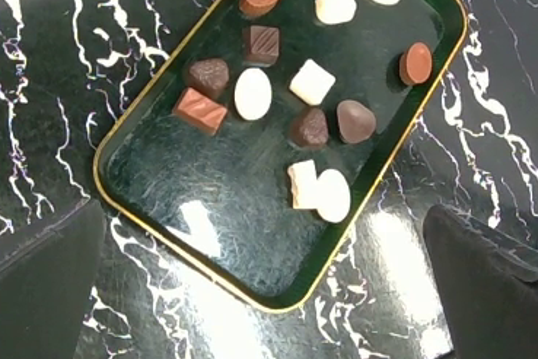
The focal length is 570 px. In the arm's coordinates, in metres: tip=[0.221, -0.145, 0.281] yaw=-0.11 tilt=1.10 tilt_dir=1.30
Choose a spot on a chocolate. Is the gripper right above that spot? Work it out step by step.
Chocolate: pixel (203, 113)
Where the gripper would land: (148, 245)
Offset right in the picture ≈ 0.032 m
Offset up in the picture ≈ 0.095 m
Picture right, in the arm's axes = (cos(yaw), sin(yaw)) = (cos(-0.11), sin(-0.11)) = (0.994, -0.110)
Picture up, in the arm's axes = (-sin(yaw), cos(yaw)) = (0.110, 0.994)
Move = offset right × picture right + offset up × picture up = 0.032 × (0.994, -0.110) + 0.095 × (0.110, 0.994) = (0.042, 0.091) m
Target = tip + move = (0.221, -0.145) + (0.042, 0.091) = (0.263, -0.054) m
Length of the move = √(0.042² + 0.091²) = 0.100 m
Lined up (within 0.02 m)? 0.100 ≥ 0.02, so no
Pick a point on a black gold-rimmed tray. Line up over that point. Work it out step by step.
Black gold-rimmed tray: pixel (206, 193)
Where the gripper would land: (148, 245)
Offset right in the picture ≈ 0.039 m
Offset up in the picture ≈ 0.040 m
Picture right, in the arm's axes = (cos(yaw), sin(yaw)) = (cos(-0.11), sin(-0.11)) = (0.994, -0.110)
Picture up, in the arm's axes = (-sin(yaw), cos(yaw)) = (0.110, 0.994)
Move = offset right × picture right + offset up × picture up = 0.039 × (0.994, -0.110) + 0.040 × (0.110, 0.994) = (0.043, 0.035) m
Target = tip + move = (0.221, -0.145) + (0.043, 0.035) = (0.264, -0.110) m
Length of the move = √(0.043² + 0.035²) = 0.055 m
Lined up before moving (within 0.02 m)? 0.055 ≥ 0.02, so no
